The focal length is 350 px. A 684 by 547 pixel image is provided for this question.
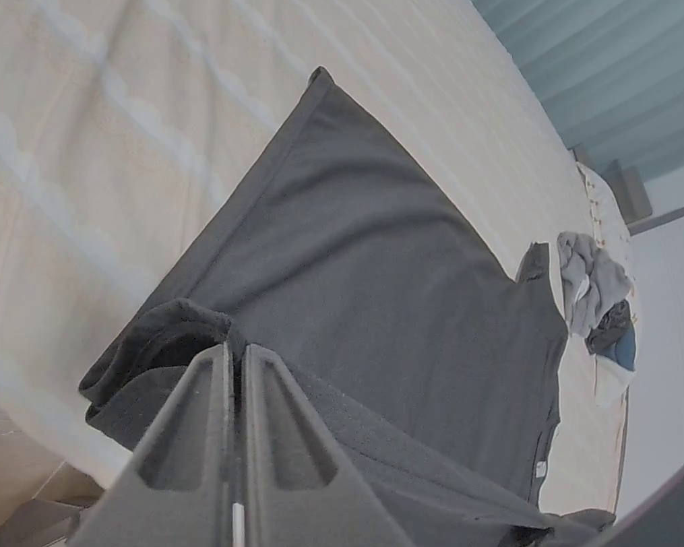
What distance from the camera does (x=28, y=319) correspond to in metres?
0.117

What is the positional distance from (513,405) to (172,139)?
0.467 m

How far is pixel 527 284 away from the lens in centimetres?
51.4

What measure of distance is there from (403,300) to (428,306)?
0.036 m

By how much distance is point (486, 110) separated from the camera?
23.82 inches

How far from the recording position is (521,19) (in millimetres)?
1209

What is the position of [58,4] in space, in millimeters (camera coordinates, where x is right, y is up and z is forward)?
(-163, 156, 120)

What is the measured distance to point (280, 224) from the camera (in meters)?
0.219

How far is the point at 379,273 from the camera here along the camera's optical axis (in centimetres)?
28.0

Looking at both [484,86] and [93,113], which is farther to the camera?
[484,86]

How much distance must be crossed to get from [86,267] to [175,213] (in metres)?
0.056

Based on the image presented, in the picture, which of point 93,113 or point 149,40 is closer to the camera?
point 93,113

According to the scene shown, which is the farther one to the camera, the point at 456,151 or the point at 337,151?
the point at 456,151

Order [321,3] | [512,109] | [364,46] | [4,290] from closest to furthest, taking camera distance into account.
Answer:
[4,290] → [321,3] → [364,46] → [512,109]

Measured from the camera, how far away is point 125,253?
0.152 m

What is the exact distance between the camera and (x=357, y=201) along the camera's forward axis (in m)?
0.274

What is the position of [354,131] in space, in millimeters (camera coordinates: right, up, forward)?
(15, 119, 287)

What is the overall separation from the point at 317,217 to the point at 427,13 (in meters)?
0.574

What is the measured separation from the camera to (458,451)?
0.330 m

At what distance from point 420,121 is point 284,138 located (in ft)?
0.737

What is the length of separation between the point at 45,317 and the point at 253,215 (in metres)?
0.128

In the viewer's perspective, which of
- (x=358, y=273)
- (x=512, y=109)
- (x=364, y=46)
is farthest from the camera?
(x=512, y=109)

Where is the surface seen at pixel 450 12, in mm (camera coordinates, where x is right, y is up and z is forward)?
(296, 580, 685)
